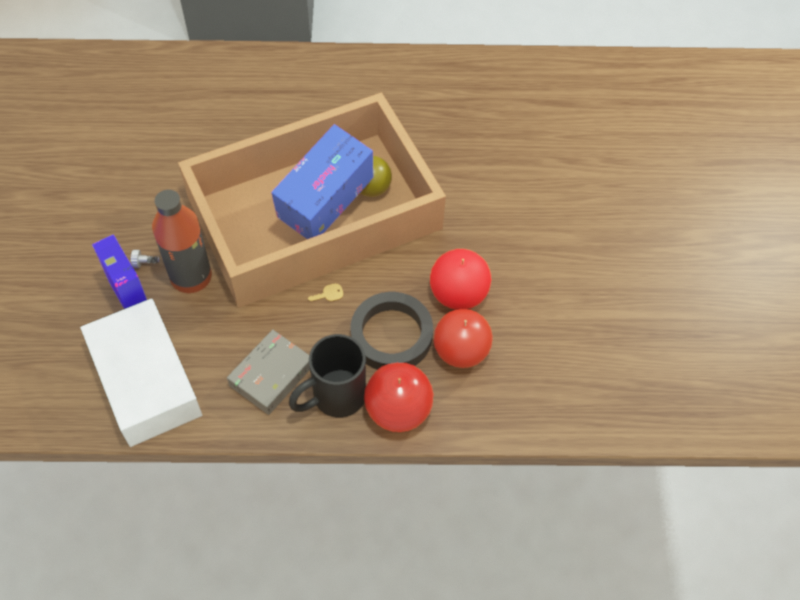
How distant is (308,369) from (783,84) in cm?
86.1

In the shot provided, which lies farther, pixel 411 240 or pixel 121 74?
pixel 121 74

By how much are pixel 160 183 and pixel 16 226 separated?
20.2 cm

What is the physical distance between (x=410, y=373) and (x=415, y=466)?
38.67 inches

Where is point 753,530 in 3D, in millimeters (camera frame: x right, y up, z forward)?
(737, -480, 2039)

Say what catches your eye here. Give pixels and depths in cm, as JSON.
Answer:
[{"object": "bolt", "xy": [142, 259], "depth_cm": 129.9}]

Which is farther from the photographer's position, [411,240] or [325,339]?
[411,240]

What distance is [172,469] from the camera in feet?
6.846

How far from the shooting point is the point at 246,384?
1.197 m

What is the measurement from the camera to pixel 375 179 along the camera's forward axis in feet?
4.364

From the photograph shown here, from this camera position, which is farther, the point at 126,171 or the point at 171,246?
the point at 126,171

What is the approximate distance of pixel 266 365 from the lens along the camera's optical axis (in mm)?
1211

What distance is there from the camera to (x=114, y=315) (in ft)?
3.982

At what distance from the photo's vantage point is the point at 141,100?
1462 mm

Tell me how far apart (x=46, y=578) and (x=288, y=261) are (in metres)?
1.099

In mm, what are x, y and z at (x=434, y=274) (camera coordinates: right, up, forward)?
(44, 33, 1248)

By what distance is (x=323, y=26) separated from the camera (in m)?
2.771

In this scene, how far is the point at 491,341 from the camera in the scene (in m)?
1.213
